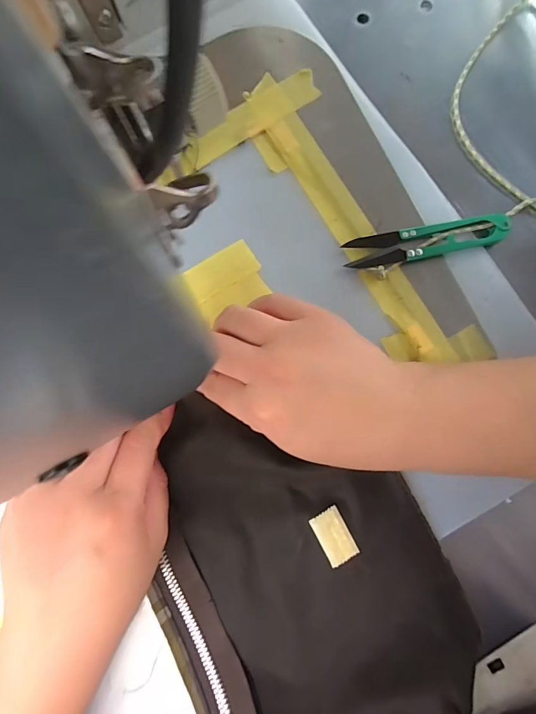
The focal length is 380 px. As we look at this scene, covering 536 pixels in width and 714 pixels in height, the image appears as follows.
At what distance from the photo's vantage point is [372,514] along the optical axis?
0.225 metres

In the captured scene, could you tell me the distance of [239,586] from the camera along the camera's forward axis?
22.3 centimetres

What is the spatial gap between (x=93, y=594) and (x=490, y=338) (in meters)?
0.264

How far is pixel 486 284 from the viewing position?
0.248 m

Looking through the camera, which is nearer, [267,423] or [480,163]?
[267,423]

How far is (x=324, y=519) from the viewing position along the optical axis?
224 millimetres

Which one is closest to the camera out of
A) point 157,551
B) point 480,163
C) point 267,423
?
point 267,423

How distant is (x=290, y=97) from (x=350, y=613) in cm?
33.4

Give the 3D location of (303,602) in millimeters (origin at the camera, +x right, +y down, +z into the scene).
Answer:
(21, 142, 220)

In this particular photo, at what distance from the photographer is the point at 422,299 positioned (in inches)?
9.73

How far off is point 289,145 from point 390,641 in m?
0.313

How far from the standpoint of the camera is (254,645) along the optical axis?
8.61 inches

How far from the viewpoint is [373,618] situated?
21.5 centimetres

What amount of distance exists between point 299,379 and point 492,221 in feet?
0.578

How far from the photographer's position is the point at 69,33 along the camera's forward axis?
0.283 feet

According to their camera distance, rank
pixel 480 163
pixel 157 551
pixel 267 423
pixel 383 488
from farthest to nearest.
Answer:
pixel 480 163 → pixel 383 488 → pixel 157 551 → pixel 267 423

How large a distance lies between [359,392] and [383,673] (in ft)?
0.517

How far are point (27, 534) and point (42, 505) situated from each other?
0.051 ft

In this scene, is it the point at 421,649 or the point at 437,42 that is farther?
the point at 437,42

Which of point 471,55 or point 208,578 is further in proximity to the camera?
point 471,55

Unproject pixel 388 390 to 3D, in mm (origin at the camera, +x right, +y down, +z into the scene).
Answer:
(60, 17, 190)

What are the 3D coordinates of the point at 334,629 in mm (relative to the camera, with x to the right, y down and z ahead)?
(38, 155, 216)

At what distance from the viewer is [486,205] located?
25.3 centimetres
